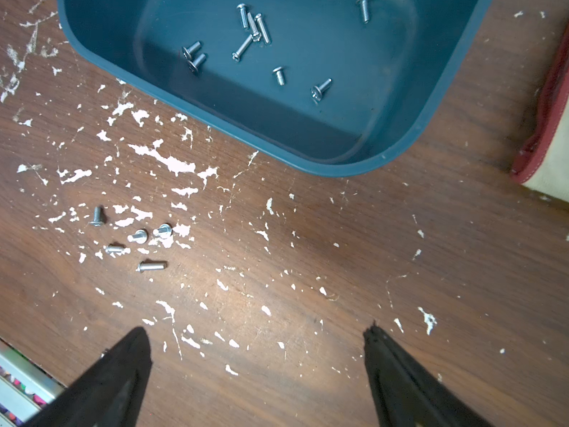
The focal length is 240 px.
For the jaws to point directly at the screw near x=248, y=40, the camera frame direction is up.
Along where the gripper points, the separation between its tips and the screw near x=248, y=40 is seventeen centimetres.
